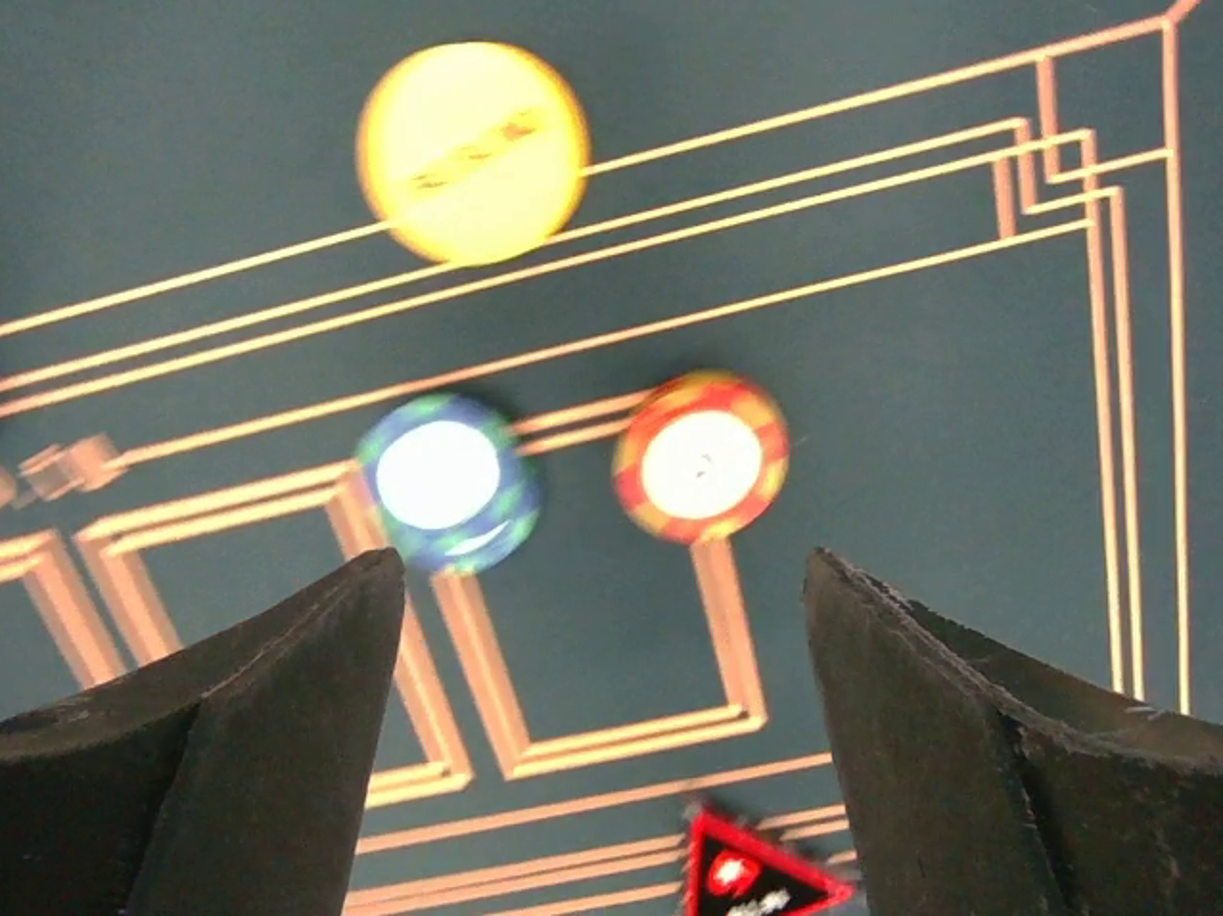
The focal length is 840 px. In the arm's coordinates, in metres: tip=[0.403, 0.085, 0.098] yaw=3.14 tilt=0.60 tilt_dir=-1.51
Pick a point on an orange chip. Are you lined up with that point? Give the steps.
Orange chip: at (702, 457)
Going straight down, the gripper lands at: (610, 502)
Error right in the picture ≈ 0.023 m
Error up in the picture ≈ 0.016 m
Picture right, in the arm's axes = (cos(yaw), sin(yaw)) = (cos(3.14), sin(3.14)) = (-1.000, 0.002)
Picture up, in the arm's axes = (-sin(yaw), cos(yaw)) = (-0.002, -1.000)
Move = error right × picture right + error up × picture up = 0.023 × (-1.000, 0.002) + 0.016 × (-0.002, -1.000) = (-0.023, -0.016) m
Goal = tip + move = (0.403, 0.085) + (-0.023, -0.016) = (0.380, 0.069) m
Length of the move = √((-0.023)² + (-0.016)²) = 0.028 m
Lined up (within 0.02 m)? 0.028 ≥ 0.02, so no
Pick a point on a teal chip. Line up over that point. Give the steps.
Teal chip: at (445, 481)
Going straight down, the gripper lands at: (610, 502)
Error right in the picture ≈ -0.042 m
Error up in the picture ≈ 0.009 m
Picture right, in the arm's axes = (cos(yaw), sin(yaw)) = (cos(3.14), sin(3.14)) = (-1.000, 0.002)
Picture up, in the arm's axes = (-sin(yaw), cos(yaw)) = (-0.002, -1.000)
Move = error right × picture right + error up × picture up = -0.042 × (-1.000, 0.002) + 0.009 × (-0.002, -1.000) = (0.042, -0.009) m
Goal = tip + move = (0.403, 0.085) + (0.042, -0.009) = (0.445, 0.076) m
Length of the move = √(0.042² + (-0.009)²) = 0.043 m
Lined up already (within 0.02 m)? 0.043 ≥ 0.02, so no
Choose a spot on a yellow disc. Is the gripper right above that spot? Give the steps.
Yellow disc: at (472, 150)
Going straight down, the gripper lands at: (610, 502)
Error right in the picture ≈ -0.031 m
Error up in the picture ≈ 0.089 m
Picture right, in the arm's axes = (cos(yaw), sin(yaw)) = (cos(3.14), sin(3.14)) = (-1.000, 0.002)
Picture up, in the arm's axes = (-sin(yaw), cos(yaw)) = (-0.002, -1.000)
Move = error right × picture right + error up × picture up = -0.031 × (-1.000, 0.002) + 0.089 × (-0.002, -1.000) = (0.031, -0.089) m
Goal = tip + move = (0.403, 0.085) + (0.031, -0.089) = (0.434, -0.004) m
Length of the move = √(0.031² + (-0.089)²) = 0.094 m
Lined up (within 0.02 m)? 0.094 ≥ 0.02, so no
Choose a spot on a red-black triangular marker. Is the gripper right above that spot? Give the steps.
Red-black triangular marker: at (760, 869)
Going straight down, the gripper lands at: (610, 502)
Error right in the picture ≈ 0.046 m
Error up in the picture ≈ -0.119 m
Picture right, in the arm's axes = (cos(yaw), sin(yaw)) = (cos(3.14), sin(3.14)) = (-1.000, 0.002)
Picture up, in the arm's axes = (-sin(yaw), cos(yaw)) = (-0.002, -1.000)
Move = error right × picture right + error up × picture up = 0.046 × (-1.000, 0.002) + (-0.119) × (-0.002, -1.000) = (-0.046, 0.119) m
Goal = tip + move = (0.403, 0.085) + (-0.046, 0.119) = (0.357, 0.204) m
Length of the move = √((-0.046)² + 0.119²) = 0.128 m
Lined up (within 0.02 m)? 0.128 ≥ 0.02, so no
